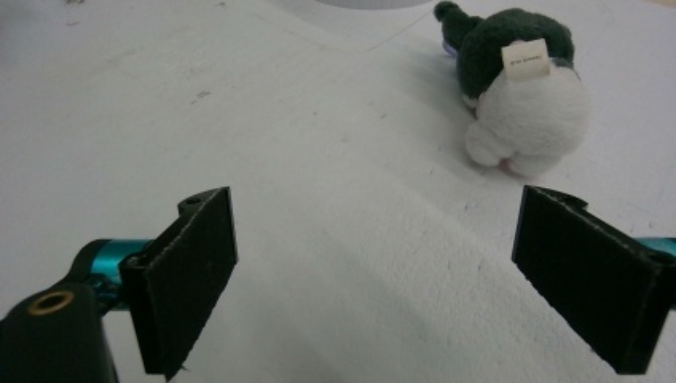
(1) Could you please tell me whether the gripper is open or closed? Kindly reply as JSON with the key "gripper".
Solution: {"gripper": "open"}
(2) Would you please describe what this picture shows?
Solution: A dark green and white plush toy with a fabric tag lies on a whitish, slightly marked surface, beyond the two black jaws of a gripper with teal parts.
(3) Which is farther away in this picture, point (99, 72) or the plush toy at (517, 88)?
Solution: point (99, 72)
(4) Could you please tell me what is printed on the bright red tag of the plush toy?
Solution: The tag is cream-coloured, not red.
